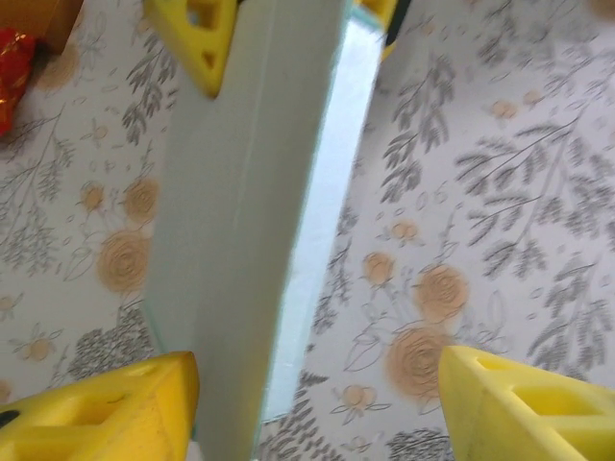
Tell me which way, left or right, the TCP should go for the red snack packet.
left
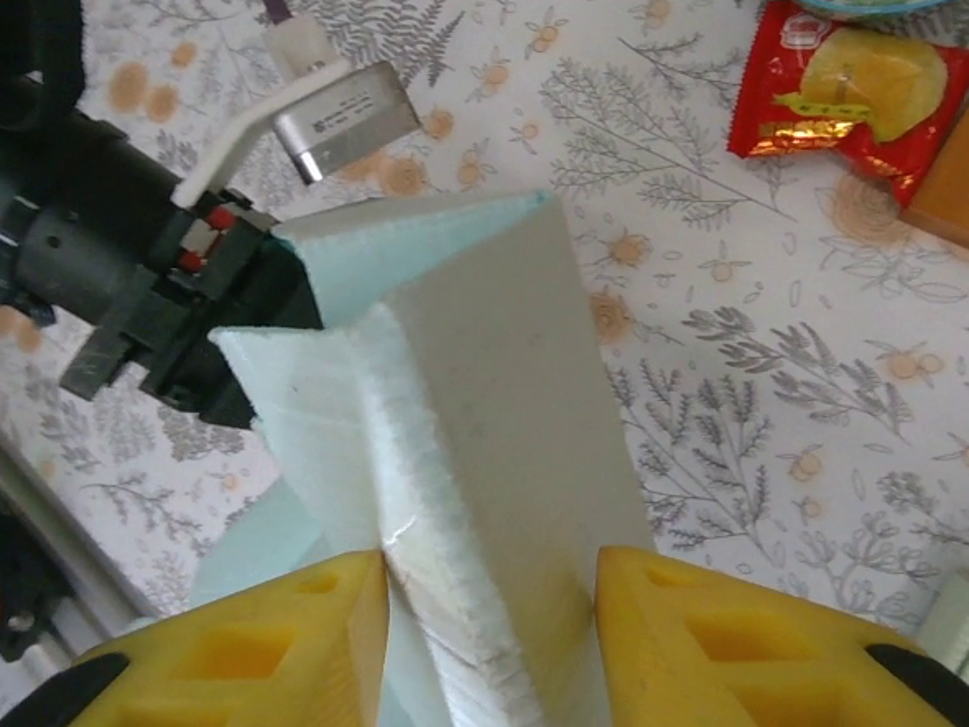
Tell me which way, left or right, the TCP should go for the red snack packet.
right
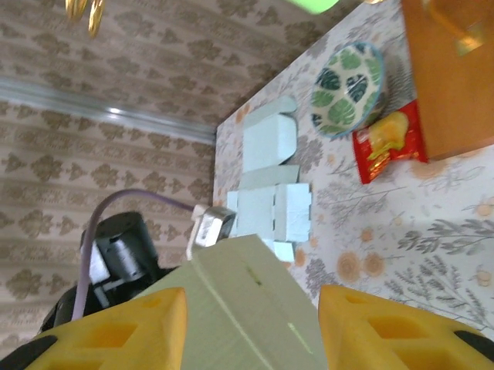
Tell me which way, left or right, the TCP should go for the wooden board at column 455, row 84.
right
